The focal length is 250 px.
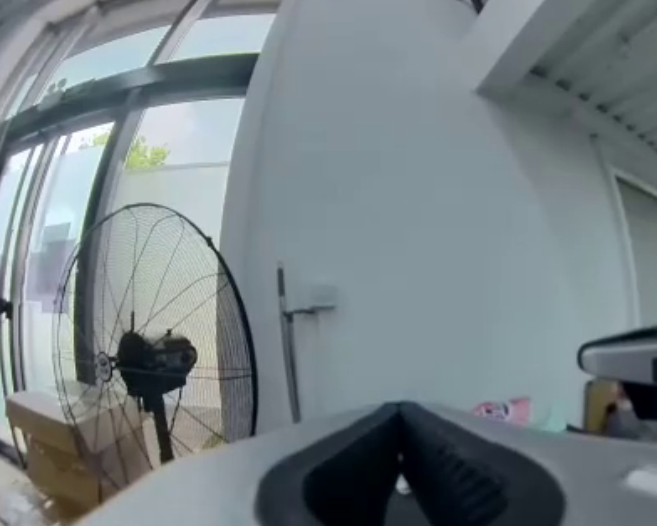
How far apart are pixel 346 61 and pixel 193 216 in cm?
106.2

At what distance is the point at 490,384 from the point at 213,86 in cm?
213.9

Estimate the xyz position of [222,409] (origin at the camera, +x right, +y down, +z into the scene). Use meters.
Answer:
(-0.379, 0.483, 0.781)

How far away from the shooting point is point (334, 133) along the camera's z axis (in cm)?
99.4

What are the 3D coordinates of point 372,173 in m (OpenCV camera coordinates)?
(0.166, -0.357, 0.965)

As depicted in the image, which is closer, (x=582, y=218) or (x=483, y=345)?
(x=483, y=345)

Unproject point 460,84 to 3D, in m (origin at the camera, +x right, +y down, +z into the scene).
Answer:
(0.654, -0.991, 1.093)

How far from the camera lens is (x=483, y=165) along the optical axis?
39.31 inches

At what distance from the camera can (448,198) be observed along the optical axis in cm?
95.7

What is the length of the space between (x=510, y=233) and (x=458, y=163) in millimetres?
400

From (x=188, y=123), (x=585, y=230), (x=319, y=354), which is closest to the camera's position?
(x=319, y=354)

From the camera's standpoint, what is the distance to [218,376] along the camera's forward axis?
31.54 inches

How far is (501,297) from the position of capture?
2.903 ft

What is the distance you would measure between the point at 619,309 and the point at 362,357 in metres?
1.632

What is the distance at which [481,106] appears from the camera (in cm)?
107.3

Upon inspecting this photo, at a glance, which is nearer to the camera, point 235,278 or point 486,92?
point 235,278

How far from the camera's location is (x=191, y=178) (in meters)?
1.300

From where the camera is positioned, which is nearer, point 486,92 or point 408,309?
point 408,309

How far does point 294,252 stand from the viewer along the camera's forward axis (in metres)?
0.900

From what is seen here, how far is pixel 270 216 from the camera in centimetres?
92.3

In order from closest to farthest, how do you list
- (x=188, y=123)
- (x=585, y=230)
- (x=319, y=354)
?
(x=319, y=354)
(x=585, y=230)
(x=188, y=123)

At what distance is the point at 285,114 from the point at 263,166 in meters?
0.261

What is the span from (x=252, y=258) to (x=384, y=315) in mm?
504
